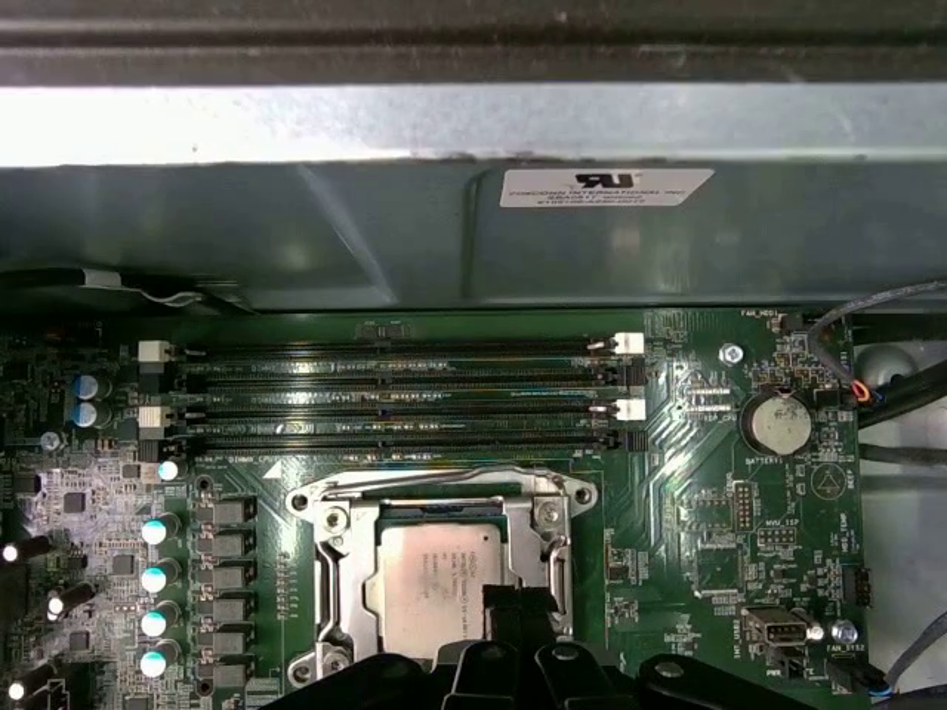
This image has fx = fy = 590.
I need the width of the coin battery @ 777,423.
0.9 inches
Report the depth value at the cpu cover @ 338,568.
7.4 inches
